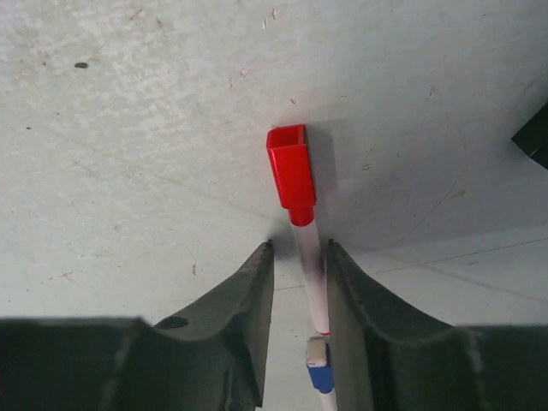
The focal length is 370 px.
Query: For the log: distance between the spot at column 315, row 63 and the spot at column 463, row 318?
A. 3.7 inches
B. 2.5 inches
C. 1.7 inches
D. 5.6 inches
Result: D. 5.6 inches
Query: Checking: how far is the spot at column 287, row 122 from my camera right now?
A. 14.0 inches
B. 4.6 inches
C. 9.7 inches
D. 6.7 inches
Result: B. 4.6 inches
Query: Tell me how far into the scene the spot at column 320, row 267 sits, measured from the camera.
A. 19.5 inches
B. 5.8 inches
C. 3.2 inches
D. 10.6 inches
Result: B. 5.8 inches
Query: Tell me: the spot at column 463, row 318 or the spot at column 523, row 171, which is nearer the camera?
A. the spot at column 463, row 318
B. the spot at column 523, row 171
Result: B. the spot at column 523, row 171
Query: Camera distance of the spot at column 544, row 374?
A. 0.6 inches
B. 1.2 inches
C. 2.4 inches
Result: B. 1.2 inches
